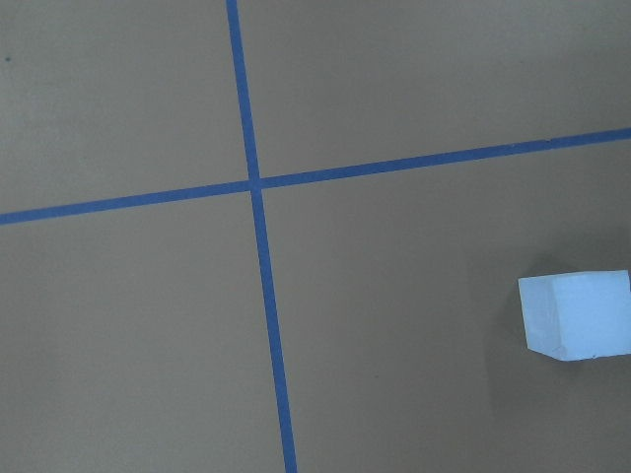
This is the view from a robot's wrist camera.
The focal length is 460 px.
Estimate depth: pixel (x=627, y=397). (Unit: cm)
38 centimeters.

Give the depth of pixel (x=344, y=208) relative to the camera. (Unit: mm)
392 millimeters.

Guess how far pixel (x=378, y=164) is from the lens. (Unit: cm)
39 centimeters.

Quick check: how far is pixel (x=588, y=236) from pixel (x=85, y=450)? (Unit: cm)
46 centimeters.

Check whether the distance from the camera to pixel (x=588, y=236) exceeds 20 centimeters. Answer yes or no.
Yes.

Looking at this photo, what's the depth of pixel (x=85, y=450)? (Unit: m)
0.38 meters.

